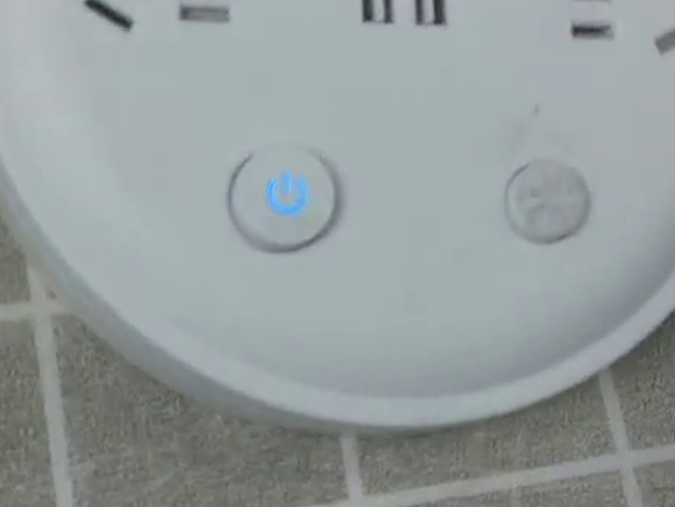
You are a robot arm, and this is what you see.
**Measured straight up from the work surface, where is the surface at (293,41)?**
approx. 3 centimetres

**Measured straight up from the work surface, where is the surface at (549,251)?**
approx. 3 centimetres

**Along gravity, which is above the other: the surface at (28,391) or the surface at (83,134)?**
the surface at (83,134)

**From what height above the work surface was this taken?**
approx. 22 centimetres

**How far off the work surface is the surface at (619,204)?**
approx. 3 centimetres

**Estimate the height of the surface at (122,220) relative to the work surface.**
approx. 3 centimetres

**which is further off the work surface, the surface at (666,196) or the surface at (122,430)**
the surface at (666,196)

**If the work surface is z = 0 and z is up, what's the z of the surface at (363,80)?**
approx. 3 centimetres

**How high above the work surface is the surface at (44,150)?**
approx. 3 centimetres

